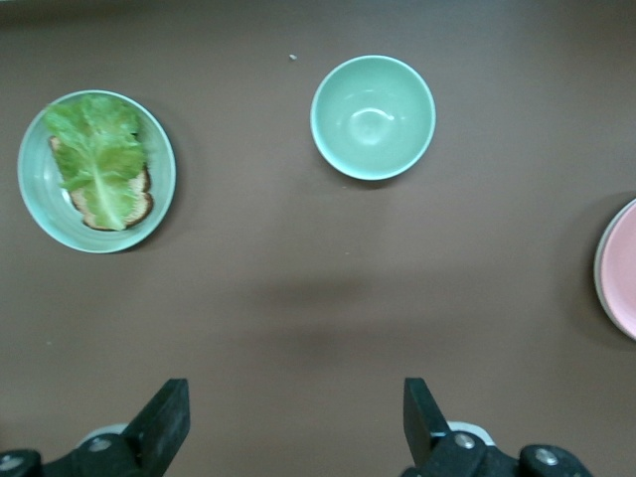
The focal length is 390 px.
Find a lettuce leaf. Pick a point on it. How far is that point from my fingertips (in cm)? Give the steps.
Where the fingertips would meet: at (297, 388), depth ≈ 16.4 cm
Lettuce leaf: at (96, 171), depth ≈ 45.6 cm
Forward = object depth − fingertip depth = 45.6 − 16.4 = 29.2 cm
Right of the fingertips ≈ -25.7 cm
Down from the fingertips ≈ -14.8 cm
Distance = √(forward² + right² + down²) = √(29.2² + (-25.7)² + (-14.8)²) = 41.6 cm
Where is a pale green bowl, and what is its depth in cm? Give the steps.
Position in the image: (373, 117)
Edges: (310, 117), (435, 117)
Apparent span = 435 − 310 = 125 px
True span ≈ 13.5 cm
Depth = focal length × true span / apparent span = 390 × 13.5 / 125 = 42.1 cm
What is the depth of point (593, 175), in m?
0.459
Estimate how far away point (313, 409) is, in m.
0.497
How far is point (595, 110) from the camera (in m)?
0.454
